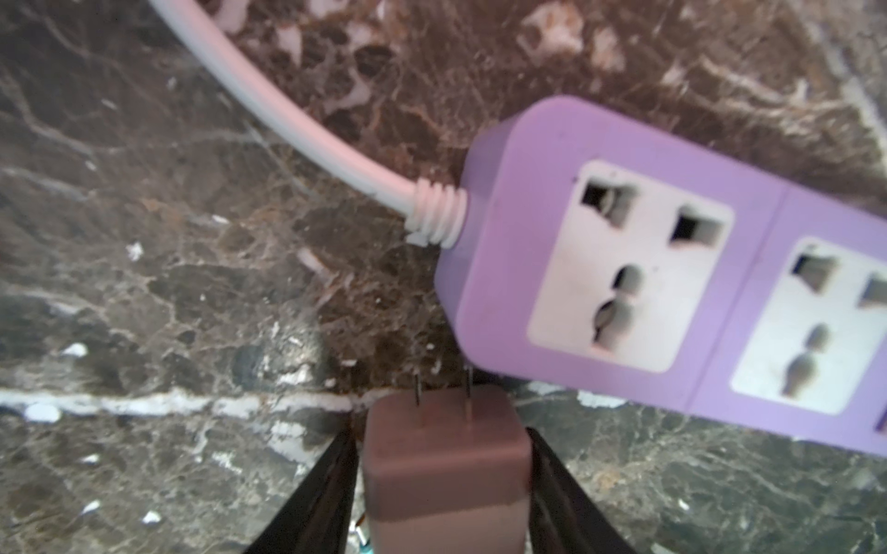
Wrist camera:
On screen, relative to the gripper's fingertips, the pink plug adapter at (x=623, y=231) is higher.
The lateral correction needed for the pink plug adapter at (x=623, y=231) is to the right.
